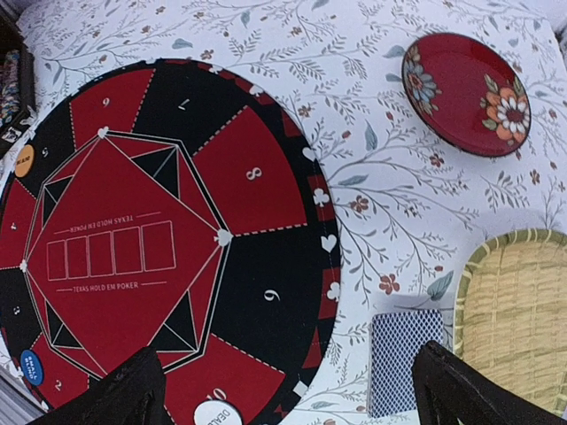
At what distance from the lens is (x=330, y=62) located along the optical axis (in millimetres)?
296

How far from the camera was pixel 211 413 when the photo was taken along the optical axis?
0.233m

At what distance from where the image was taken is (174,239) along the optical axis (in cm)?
27.1

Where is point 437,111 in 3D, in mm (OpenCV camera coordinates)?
(152, -100, 265)

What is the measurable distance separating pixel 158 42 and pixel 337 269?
351mm

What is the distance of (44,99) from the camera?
0.339 metres

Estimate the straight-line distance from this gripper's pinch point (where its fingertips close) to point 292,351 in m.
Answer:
0.164

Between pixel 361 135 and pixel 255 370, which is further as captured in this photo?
pixel 361 135

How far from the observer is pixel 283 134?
281 millimetres

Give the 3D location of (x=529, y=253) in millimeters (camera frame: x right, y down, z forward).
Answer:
(229, 41, 217)

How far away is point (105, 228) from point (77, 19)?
41.4 cm

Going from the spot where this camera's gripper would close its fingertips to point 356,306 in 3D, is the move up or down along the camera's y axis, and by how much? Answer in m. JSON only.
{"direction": "down", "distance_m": 0.031}

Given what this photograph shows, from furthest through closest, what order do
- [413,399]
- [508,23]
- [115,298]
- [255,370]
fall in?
[508,23] → [115,298] → [255,370] → [413,399]

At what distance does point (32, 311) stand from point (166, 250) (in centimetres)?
22.4

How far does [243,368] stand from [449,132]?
290 mm

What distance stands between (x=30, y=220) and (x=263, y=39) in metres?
0.373

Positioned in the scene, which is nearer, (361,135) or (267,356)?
(267,356)

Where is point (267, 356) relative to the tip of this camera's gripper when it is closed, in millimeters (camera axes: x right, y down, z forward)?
(-16, 75, 149)

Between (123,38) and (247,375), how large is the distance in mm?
451

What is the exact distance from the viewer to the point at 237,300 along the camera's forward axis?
0.255m

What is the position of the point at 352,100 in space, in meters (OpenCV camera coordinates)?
(0.067, -0.110, 0.285)

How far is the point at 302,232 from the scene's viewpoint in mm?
261

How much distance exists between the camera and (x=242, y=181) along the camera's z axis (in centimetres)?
27.6

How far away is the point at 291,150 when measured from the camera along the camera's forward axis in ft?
0.908

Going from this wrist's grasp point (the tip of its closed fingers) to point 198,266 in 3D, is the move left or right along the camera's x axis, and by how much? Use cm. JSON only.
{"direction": "left", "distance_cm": 8.1}

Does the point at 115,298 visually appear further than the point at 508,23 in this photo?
No

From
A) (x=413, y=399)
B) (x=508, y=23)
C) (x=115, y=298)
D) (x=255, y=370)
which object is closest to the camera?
(x=413, y=399)
